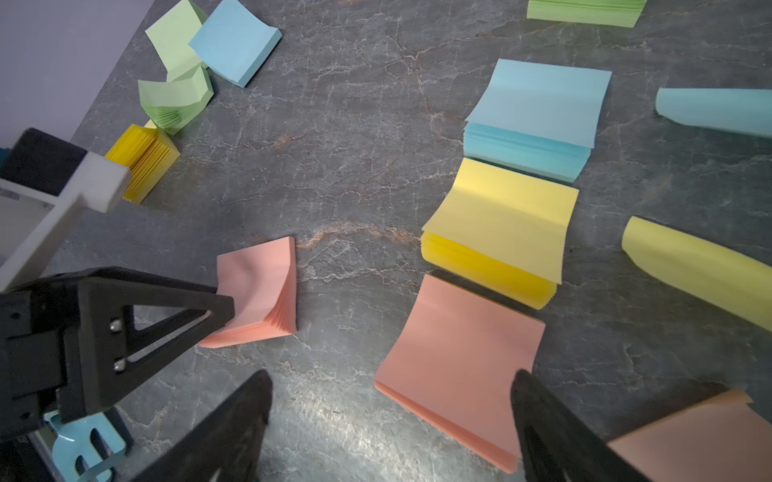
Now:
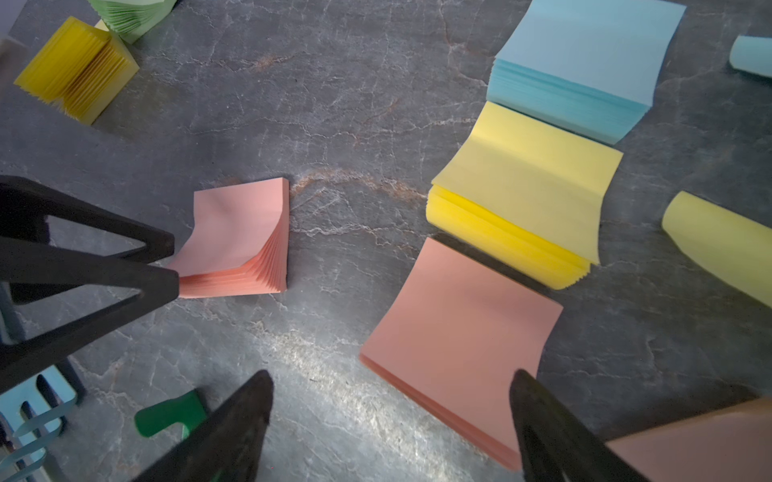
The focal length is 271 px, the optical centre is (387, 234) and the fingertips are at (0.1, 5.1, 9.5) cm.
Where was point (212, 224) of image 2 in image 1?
[235, 280]
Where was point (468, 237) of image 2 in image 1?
[459, 271]
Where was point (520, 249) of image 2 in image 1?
[501, 278]
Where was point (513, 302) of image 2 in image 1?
[503, 324]
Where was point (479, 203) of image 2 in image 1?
[462, 243]
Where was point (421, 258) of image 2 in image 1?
[422, 293]
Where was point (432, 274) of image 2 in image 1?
[433, 305]
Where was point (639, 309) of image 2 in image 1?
[614, 321]
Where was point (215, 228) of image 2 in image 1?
[237, 284]
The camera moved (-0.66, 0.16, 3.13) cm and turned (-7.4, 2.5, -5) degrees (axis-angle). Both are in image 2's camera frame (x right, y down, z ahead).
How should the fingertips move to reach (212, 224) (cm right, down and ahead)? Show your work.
Match in image 1: (235, 280)
Lens distortion: small
With the camera's turn undone = (235, 280) rotated by (7.4, -2.5, 5) degrees = (219, 231)
Disparity in x = 219 - 212 = 7 px, too small to triangulate
Estimated depth ~ 20.5 cm
Right of the camera = (x - centre x) * depth / focal length = (212 - 387) * 20.5 / 271 = -13.2 cm
Down from the camera = (y - centre y) * depth / focal length = (224 - 234) * 20.5 / 271 = -0.8 cm
Offset = (right, down, depth) - fingertips = (-13.2, -0.8, 20.5) - (0.1, 5.1, 9.5) = (-13.3, -5.9, 11.0) cm
Is that point where the fingertips would close? no
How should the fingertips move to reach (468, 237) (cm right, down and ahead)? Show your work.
Match in image 1: (459, 271)
Lens distortion: small
With the camera's turn undone = (459, 271) rotated by (7.4, -2.5, 5) degrees = (444, 241)
Disparity in x = 444 - 468 = -24 px
Pixels from centre = 444 - 387 = 57 px
Depth = (focal length * move right - pixels from centre * move ahead) / disparity = (271 * (-0.66) - 57 * 3.13) / (-24) = (-178.86 - 178.41) / (-24) = -357.27 / (-24) = 14.9 cm
Right of the camera = (x - centre x) * depth / focal length = (468 - 387) * 14.9 / 271 = 4.5 cm
Down from the camera = (y - centre y) * depth / focal length = (237 - 234) * 14.9 / 271 = 0.2 cm
Offset = (right, down, depth) - fingertips = (4.5, 0.2, 14.9) - (0.1, 5.1, 9.5) = (4.4, -4.9, 5.4) cm
Is that point where the fingertips would close? no
